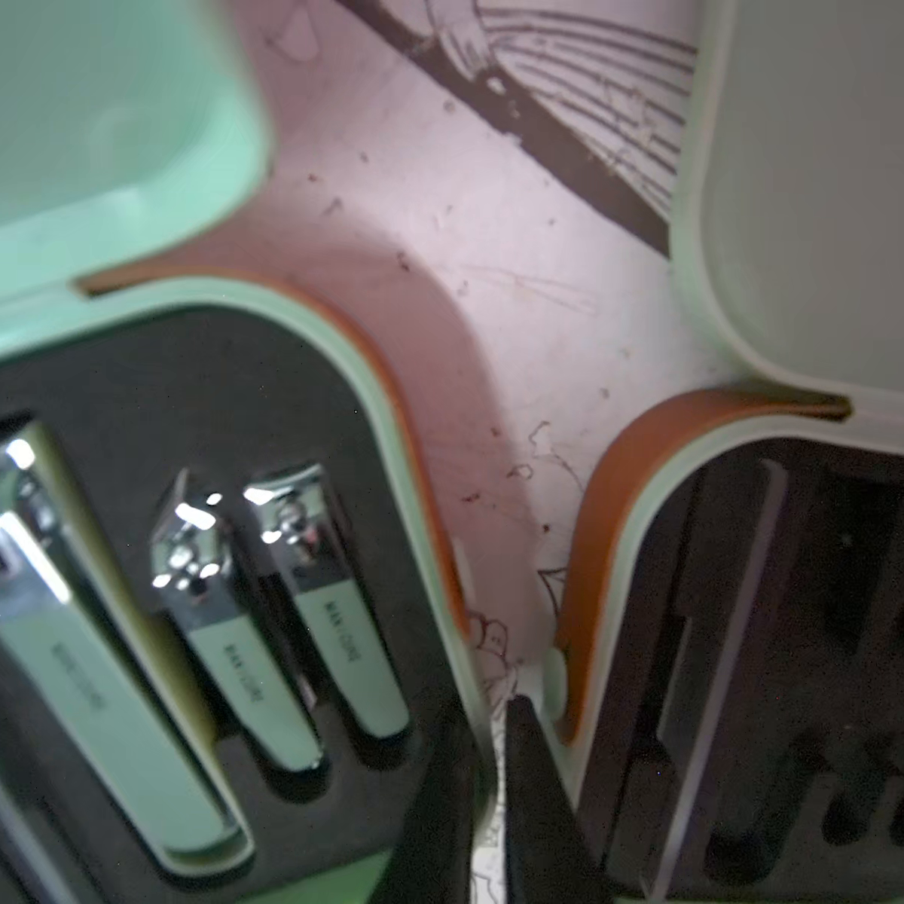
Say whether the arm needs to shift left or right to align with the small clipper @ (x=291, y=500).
Left, no doubt.

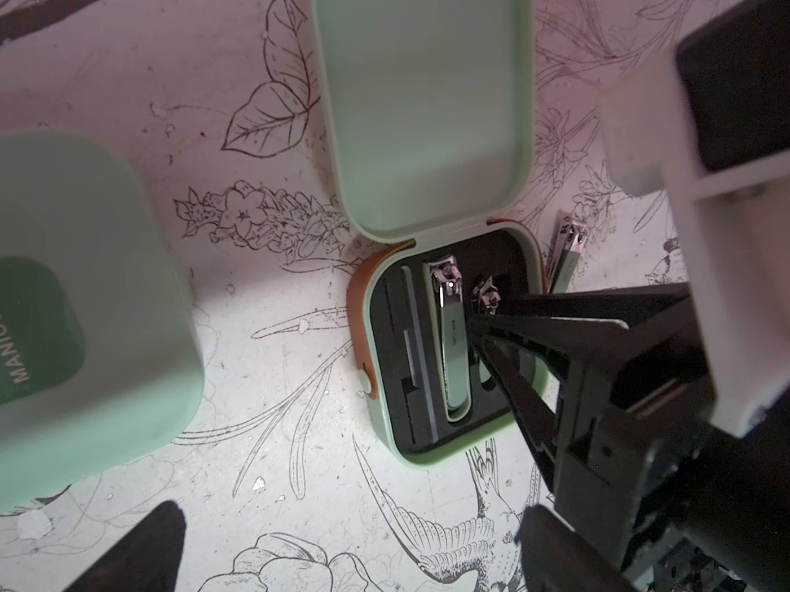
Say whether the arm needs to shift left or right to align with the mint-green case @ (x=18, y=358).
Left, no doubt.

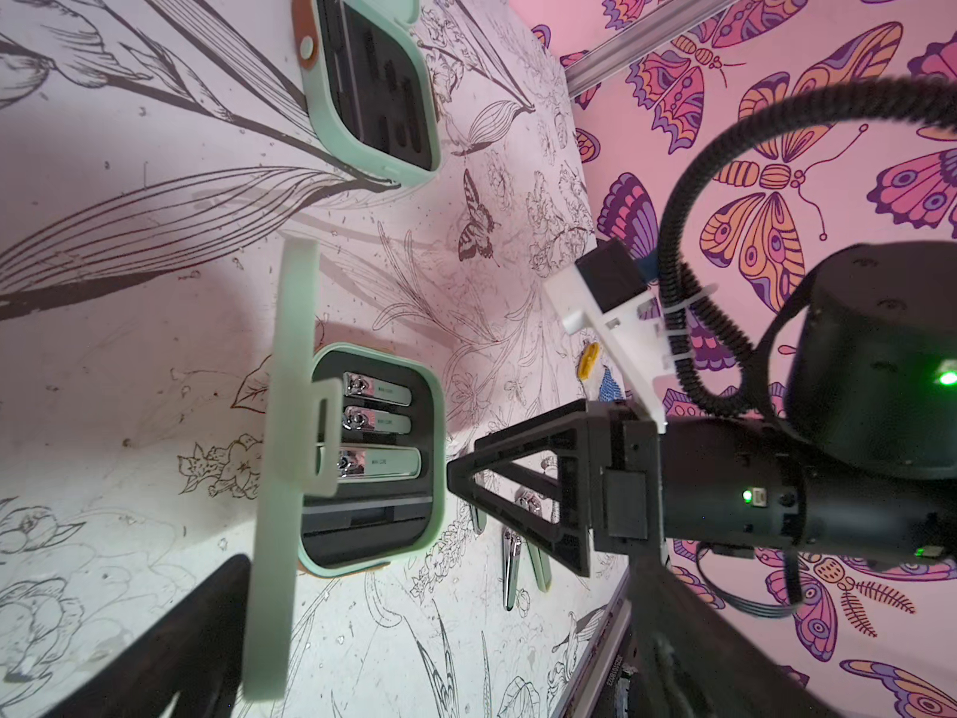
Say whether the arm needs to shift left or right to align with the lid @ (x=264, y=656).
Left, no doubt.

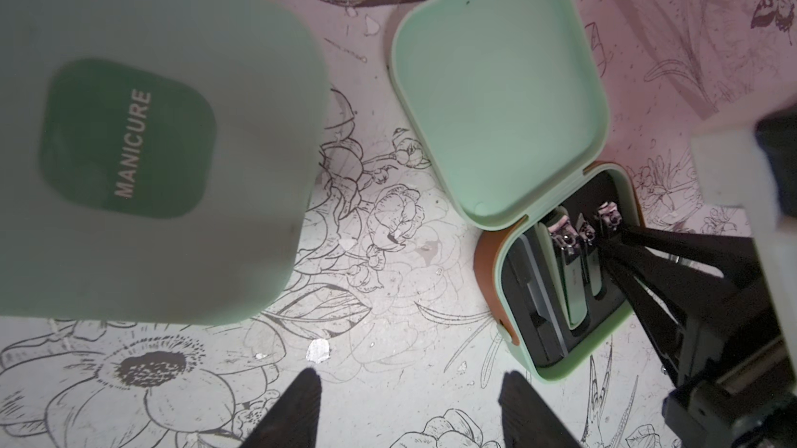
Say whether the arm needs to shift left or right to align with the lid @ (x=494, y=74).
Right, no doubt.

